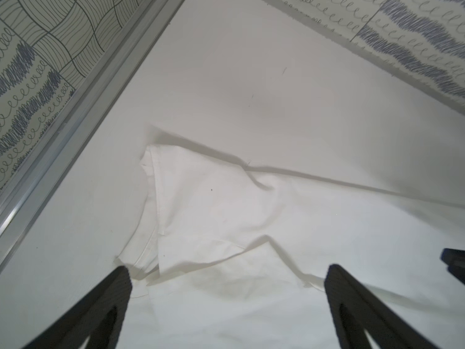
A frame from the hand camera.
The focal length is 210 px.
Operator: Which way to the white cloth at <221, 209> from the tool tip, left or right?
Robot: left
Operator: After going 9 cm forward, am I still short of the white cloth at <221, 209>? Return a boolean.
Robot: True
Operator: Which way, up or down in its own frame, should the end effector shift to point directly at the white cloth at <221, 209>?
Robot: Down
